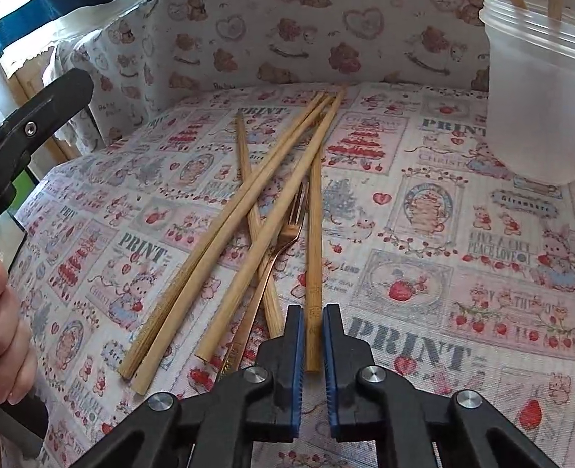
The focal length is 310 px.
Please tell me the depth of the spot at pixel column 219, row 10 as seen from the camera.
Answer: 24.4cm.
Depth reading at the spot at pixel column 150, row 162?
Answer: 27.2cm or so.
Estimate depth: the spot at pixel column 177, row 196.
Answer: I'd say 22.3cm.
Distance, the spot at pixel column 177, row 196 to the spot at pixel column 530, row 147?
Answer: I get 24.3cm.
